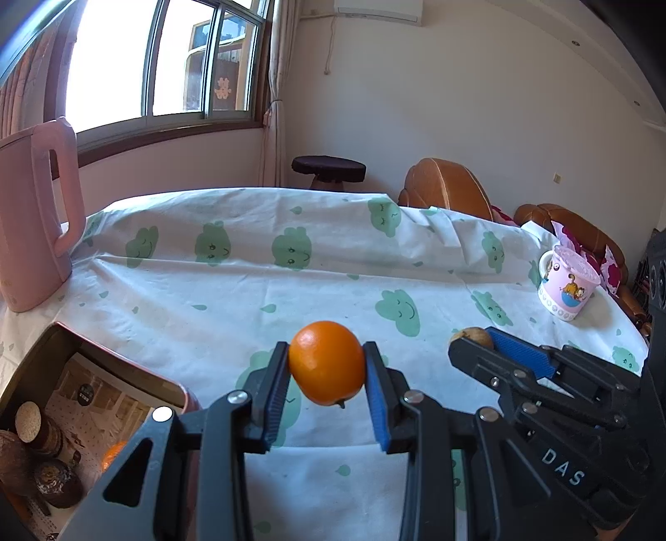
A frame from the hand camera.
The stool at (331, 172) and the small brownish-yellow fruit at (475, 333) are 186 centimeters apart.
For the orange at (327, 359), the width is 4 centimeters.
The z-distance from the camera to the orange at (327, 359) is 10 centimeters.
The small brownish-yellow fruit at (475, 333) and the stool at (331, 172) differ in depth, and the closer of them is the small brownish-yellow fruit.
